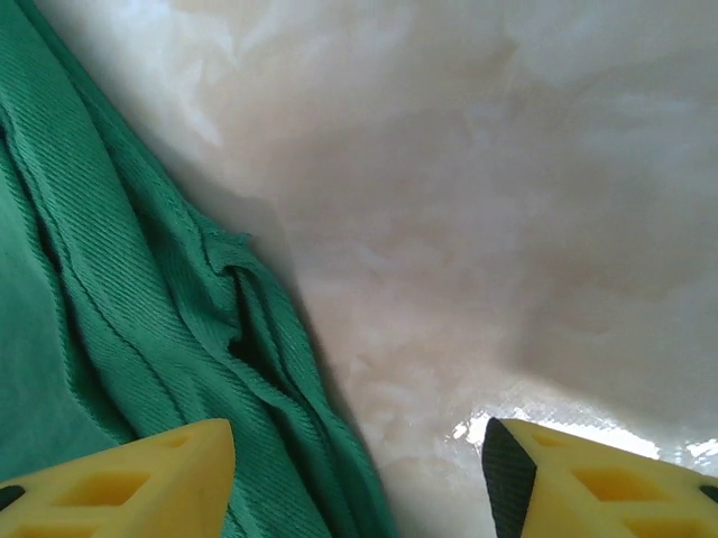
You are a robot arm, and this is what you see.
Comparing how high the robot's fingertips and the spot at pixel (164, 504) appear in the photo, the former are higher.
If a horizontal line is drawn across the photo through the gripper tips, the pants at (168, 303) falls above it.
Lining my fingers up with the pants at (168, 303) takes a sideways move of 5.8cm to the left.
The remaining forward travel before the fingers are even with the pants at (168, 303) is 4.8cm.
